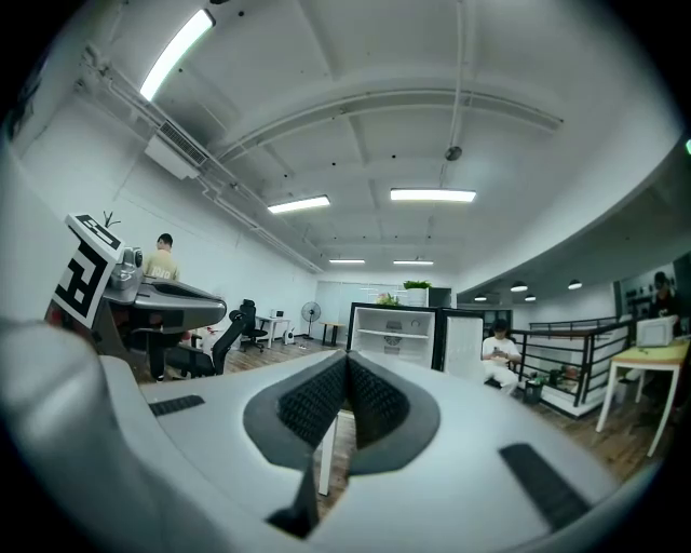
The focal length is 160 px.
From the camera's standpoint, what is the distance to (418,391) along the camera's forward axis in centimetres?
5.4

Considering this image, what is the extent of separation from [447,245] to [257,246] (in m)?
5.74

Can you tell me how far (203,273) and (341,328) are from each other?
169.37 inches

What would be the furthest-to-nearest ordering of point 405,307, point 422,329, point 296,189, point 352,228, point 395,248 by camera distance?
1. point 395,248
2. point 352,228
3. point 296,189
4. point 422,329
5. point 405,307

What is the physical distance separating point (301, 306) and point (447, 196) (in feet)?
17.62

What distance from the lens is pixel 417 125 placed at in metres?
1.69

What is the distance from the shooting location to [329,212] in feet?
13.49

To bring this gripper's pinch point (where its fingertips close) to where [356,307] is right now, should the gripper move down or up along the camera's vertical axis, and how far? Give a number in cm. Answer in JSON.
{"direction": "down", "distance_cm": 12.1}

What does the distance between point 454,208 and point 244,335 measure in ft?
18.44

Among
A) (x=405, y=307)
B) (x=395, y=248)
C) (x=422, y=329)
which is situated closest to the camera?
(x=405, y=307)

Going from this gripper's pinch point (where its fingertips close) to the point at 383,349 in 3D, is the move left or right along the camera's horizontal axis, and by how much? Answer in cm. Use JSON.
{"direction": "right", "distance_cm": 22.3}

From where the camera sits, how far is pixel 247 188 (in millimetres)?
2583

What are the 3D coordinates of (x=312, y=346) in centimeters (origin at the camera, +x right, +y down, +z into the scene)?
(-101.2, 221.7, 457.9)

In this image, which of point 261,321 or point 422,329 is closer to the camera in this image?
point 422,329

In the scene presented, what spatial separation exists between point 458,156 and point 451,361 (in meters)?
1.92

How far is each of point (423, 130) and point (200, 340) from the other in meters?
4.72

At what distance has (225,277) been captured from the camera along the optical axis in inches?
122.89

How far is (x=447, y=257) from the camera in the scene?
17.371ft

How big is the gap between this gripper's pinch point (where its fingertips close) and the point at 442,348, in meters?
0.69

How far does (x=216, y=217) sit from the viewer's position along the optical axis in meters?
2.87

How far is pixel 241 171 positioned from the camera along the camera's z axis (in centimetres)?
271.1

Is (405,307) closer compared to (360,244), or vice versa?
(405,307)

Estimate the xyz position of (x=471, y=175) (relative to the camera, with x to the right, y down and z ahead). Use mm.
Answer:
(2219, -1718, 2231)

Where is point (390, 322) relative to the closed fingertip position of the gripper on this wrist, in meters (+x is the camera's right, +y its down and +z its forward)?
(0.262, 0.241, 0.804)

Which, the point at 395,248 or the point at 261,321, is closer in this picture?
the point at 261,321

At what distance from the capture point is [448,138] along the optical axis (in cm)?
174.5

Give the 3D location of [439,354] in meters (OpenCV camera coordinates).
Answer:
(0.394, 0.349, 0.590)
